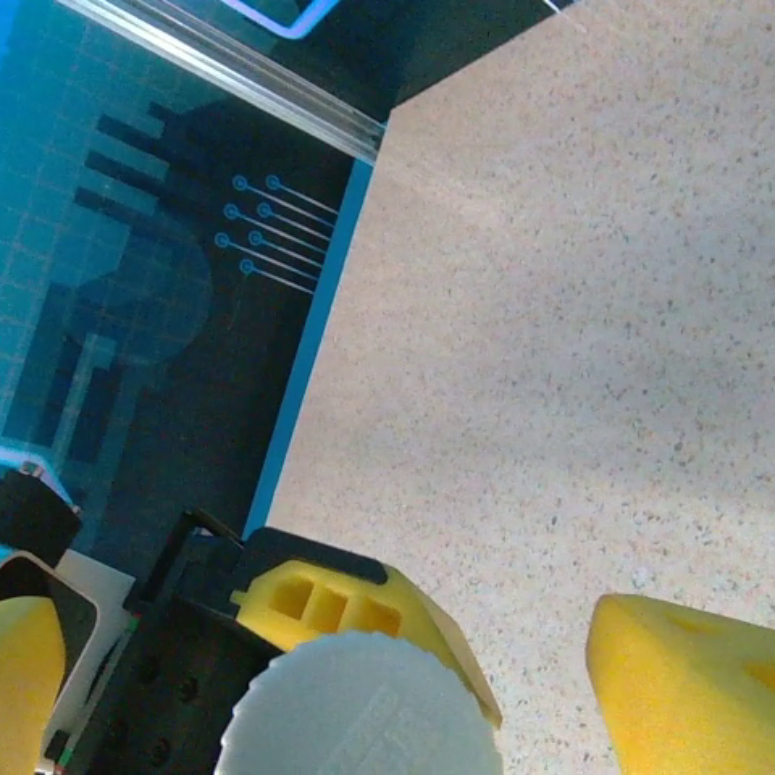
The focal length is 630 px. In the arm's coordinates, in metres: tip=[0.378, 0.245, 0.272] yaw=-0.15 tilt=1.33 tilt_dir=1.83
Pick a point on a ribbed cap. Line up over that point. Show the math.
Ribbed cap: at (360, 711)
Where the gripper would land: (340, 631)
Gap right in the picture ≈ 0.001 m
Gap up in the picture ≈ -0.011 m
Picture right, in the arm's axes = (cos(yaw), sin(yaw)) = (cos(-0.15), sin(-0.15)) = (0.989, -0.149)
Picture up, in the arm's axes = (-sin(yaw), cos(yaw)) = (0.149, 0.989)
Move = gap right × picture right + gap up × picture up = 0.001 × (0.989, -0.149) + (-0.011) × (0.149, 0.989) = (-0.001, -0.011) m
New position = tip + move = (0.378, 0.245) + (-0.001, -0.011) = (0.377, 0.234) m
Distance to move = √((-0.001)² + (-0.011)²) = 0.011 m
Lined up before the move (within 0.02 m)? 0.011 < 0.02, so yes
